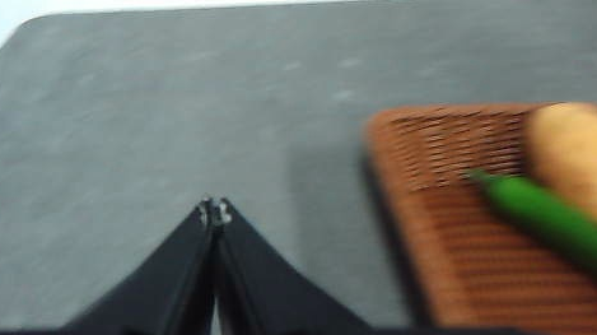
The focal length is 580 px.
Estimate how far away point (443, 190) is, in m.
0.445
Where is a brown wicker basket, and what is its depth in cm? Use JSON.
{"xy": [483, 273], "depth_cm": 37.0}
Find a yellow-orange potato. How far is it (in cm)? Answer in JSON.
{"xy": [568, 135], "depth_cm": 38.7}
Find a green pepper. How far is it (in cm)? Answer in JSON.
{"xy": [517, 199], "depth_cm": 39.0}
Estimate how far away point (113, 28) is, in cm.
78.2
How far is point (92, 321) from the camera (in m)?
0.081
